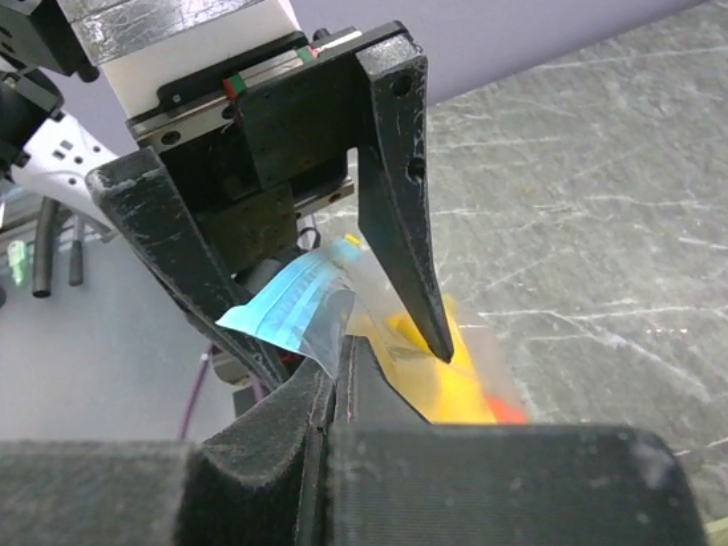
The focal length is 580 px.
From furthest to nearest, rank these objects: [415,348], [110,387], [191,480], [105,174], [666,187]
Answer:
[110,387] > [666,187] > [415,348] > [105,174] > [191,480]

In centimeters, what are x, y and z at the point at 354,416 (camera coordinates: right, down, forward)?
(-0.2, 2.2, 8.9)

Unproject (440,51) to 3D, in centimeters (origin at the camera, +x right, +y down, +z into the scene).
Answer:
(9.8, -28.4, 73.8)

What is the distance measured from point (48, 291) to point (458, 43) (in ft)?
2.106

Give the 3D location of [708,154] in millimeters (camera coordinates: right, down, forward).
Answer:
(372, -128, 615)

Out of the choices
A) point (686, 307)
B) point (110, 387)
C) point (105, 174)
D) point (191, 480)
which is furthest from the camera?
point (110, 387)

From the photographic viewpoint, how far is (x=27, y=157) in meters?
0.454

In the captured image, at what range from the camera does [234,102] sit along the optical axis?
0.176 meters

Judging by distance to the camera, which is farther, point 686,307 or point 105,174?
point 686,307

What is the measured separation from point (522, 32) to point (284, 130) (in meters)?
0.651

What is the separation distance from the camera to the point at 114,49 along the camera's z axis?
146 mm

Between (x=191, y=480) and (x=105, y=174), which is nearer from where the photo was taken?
(x=191, y=480)

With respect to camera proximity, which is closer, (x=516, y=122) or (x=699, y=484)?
(x=699, y=484)

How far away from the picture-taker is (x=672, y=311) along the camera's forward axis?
21.28 inches

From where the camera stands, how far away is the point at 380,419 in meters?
0.089

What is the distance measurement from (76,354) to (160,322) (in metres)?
0.121

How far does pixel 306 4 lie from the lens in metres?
0.654

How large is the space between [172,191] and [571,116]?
2.076ft

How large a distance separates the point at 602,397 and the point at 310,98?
0.442 metres

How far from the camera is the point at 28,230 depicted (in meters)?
0.887

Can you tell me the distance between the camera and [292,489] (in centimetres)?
5.7

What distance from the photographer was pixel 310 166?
21.4cm

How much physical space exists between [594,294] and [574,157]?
0.592 ft
